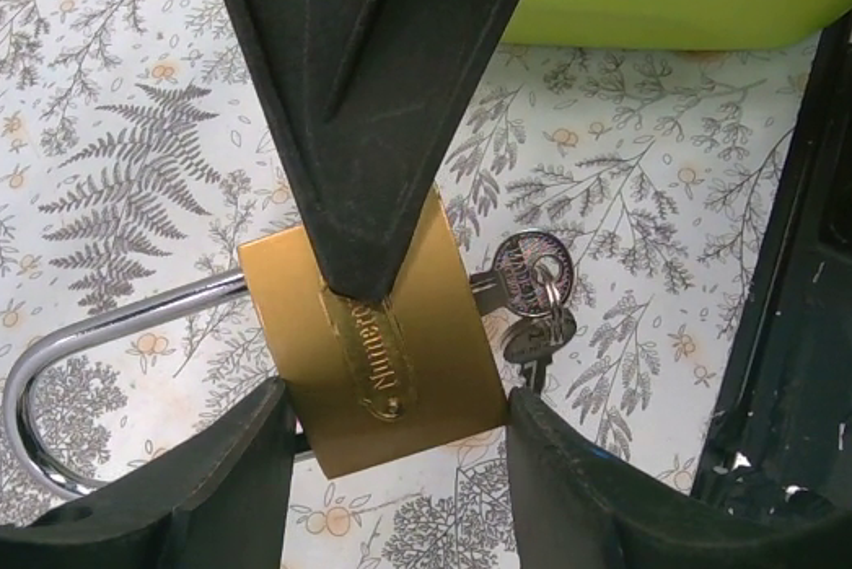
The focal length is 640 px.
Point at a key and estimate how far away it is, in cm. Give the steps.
Pixel: (509, 286)
Edges: (522, 232), (522, 315)
Apparent size = 315 - 232 = 83 px
True size ~ 1.9 cm
Distance = focal length * true size / apparent size = 640 * 1.9 / 83 = 14.7 cm
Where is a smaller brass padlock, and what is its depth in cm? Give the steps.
Pixel: (393, 379)
Edges: (275, 367), (473, 301)
Apparent size = sqrt((473 - 275)**2 + (367 - 301)**2) = 209 px
True size ~ 4.4 cm
Distance = focal length * true size / apparent size = 640 * 4.4 / 209 = 13.5 cm
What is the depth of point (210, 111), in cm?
37.7
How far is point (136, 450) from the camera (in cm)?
30.8
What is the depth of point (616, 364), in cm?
30.5
